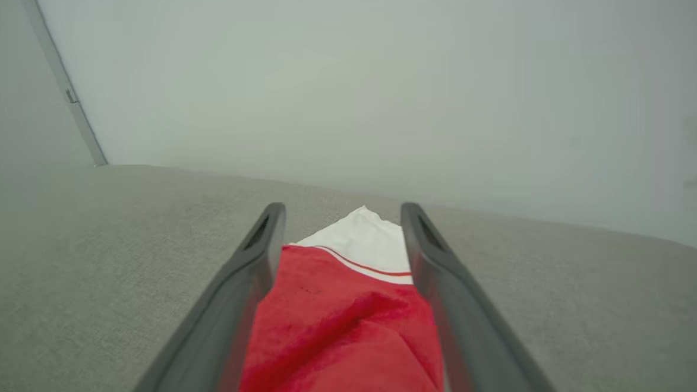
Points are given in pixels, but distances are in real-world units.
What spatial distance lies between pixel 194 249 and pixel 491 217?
385mm

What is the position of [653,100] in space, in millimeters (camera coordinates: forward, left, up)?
(428, -464, 145)

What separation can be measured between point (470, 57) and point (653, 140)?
1.051ft

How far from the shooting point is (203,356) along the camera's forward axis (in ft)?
0.195

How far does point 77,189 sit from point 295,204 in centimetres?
40.0

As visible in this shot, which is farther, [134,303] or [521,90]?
[521,90]

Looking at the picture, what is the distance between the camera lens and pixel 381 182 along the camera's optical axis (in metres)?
0.622

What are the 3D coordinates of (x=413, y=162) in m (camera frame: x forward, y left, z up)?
(0.581, -0.130, 0.068)

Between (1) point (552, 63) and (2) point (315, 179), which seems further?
(2) point (315, 179)

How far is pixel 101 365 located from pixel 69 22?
2.880ft

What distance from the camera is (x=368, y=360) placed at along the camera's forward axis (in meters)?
0.189

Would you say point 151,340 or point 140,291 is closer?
point 151,340

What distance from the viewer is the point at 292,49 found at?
0.545 metres

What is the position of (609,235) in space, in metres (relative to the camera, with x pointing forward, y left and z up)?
(0.374, -0.339, -0.051)

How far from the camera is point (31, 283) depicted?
285 mm

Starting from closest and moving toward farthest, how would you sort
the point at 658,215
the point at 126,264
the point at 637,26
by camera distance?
the point at 126,264
the point at 637,26
the point at 658,215

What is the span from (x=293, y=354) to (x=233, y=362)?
0.147 meters

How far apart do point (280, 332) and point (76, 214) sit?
40.7cm

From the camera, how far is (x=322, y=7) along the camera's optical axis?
19.52 inches

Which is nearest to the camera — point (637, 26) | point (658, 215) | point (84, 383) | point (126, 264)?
point (84, 383)

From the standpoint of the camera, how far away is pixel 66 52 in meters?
0.710

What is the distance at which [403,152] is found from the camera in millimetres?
578

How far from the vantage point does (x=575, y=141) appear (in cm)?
48.4
